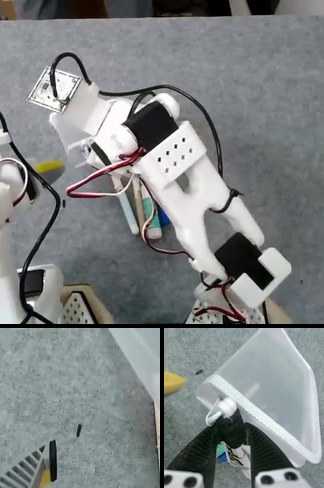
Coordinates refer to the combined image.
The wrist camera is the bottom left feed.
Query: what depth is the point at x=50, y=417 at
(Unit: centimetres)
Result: approximately 27.9 cm
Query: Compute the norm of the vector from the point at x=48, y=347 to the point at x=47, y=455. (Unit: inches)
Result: approximately 7.5 in
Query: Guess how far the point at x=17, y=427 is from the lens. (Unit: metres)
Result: approximately 0.273 m
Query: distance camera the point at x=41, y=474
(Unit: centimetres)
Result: approximately 11.0 cm
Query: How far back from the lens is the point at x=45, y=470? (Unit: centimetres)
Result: approximately 11.5 cm
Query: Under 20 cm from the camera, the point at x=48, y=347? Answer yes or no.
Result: no
